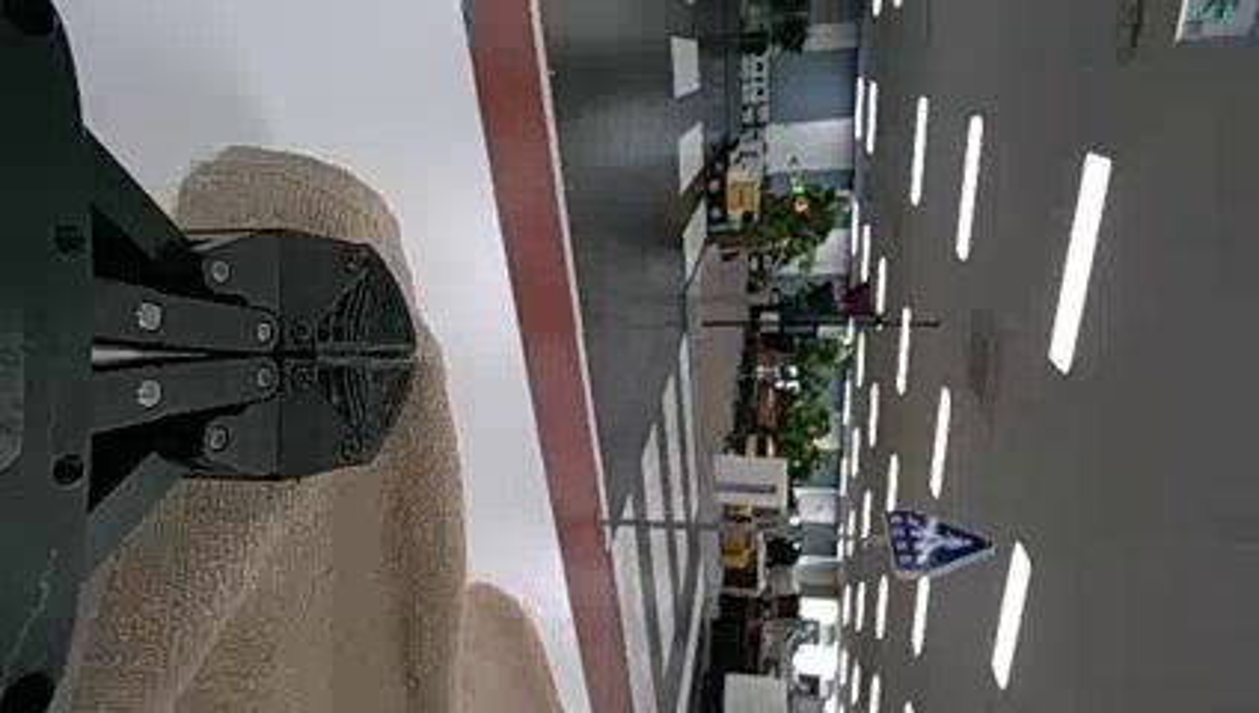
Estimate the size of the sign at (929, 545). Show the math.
Real size ≈ 47.0 cm
Endpoints: (889, 545), (990, 545)
Size in pixels = 990 - 889 = 101 px
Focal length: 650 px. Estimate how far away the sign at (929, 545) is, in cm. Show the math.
Depth = focal length × real size / size in pixels = 650 × 47.0 / 101 = 302.5 cm
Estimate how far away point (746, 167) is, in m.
8.714
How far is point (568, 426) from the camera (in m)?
3.338
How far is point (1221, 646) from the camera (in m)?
2.542
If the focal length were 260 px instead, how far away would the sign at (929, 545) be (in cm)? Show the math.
Depth = focal length × real size / size in pixels = 260 × 47.0 / 101 = 121.0 cm
